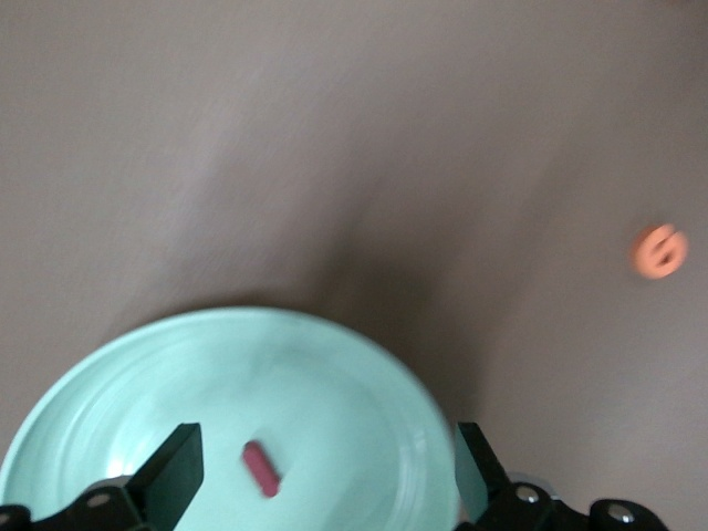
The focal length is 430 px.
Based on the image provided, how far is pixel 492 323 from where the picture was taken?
21.6 centimetres

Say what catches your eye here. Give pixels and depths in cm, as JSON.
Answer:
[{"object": "green plate", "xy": [134, 386], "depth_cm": 18.4}]

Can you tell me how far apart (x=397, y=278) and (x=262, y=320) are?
68 mm

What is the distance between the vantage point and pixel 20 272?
17.9cm

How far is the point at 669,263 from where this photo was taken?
0.730 ft

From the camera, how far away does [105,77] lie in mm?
172

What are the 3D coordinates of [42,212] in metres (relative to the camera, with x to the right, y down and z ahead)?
(-0.131, -0.024, 0.176)

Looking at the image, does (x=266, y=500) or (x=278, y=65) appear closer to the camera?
(x=278, y=65)

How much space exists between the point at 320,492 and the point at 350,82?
0.637 feet

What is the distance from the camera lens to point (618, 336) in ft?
0.753

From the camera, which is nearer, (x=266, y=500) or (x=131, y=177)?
(x=131, y=177)

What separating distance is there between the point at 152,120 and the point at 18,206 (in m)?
0.065

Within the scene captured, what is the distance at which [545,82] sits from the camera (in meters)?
0.200

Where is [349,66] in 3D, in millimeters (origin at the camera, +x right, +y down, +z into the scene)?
(-4, -88, 186)

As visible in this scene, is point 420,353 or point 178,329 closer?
point 178,329

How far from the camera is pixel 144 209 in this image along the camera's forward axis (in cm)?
18.2

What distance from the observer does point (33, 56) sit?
167 mm

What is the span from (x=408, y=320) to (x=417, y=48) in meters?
0.124
